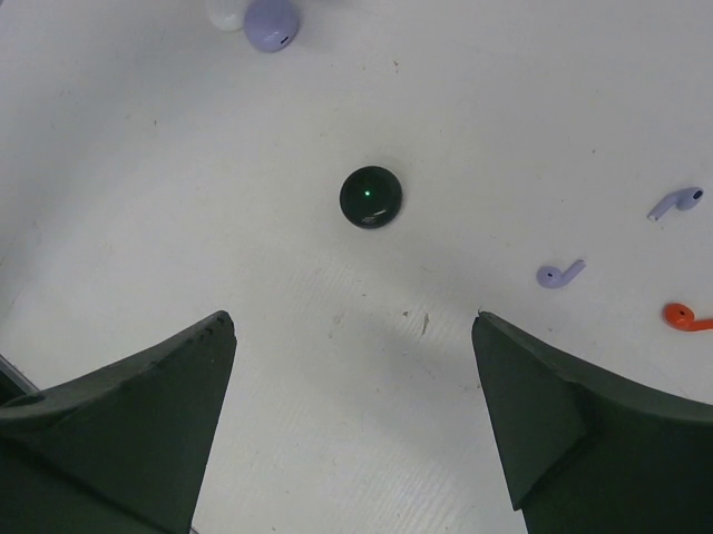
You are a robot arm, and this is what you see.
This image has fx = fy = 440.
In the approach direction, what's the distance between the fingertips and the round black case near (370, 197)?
16.8 cm.
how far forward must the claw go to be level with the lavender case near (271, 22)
32.7 cm.
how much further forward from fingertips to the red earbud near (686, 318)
6.8 cm.
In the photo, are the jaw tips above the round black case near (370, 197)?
No.
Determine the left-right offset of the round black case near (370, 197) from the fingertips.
1.0 cm right.
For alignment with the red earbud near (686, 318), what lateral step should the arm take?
20.9 cm right.
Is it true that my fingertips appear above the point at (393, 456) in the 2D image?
Yes.
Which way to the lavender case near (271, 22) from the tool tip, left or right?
Left.
